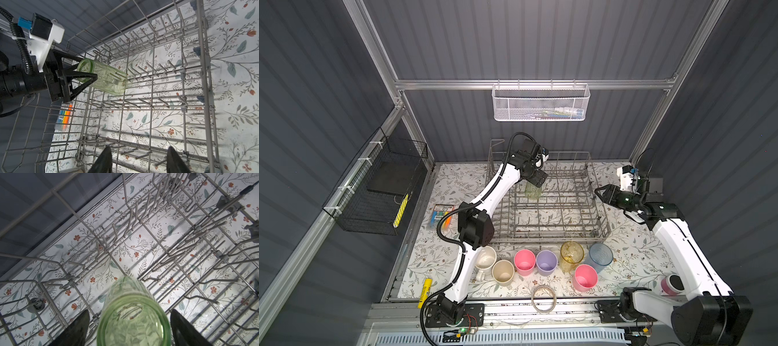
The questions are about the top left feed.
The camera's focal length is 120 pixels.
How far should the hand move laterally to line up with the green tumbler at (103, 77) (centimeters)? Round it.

9 centimeters to the left, more or less.

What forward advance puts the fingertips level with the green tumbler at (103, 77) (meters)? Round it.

Estimated 0.24 meters.

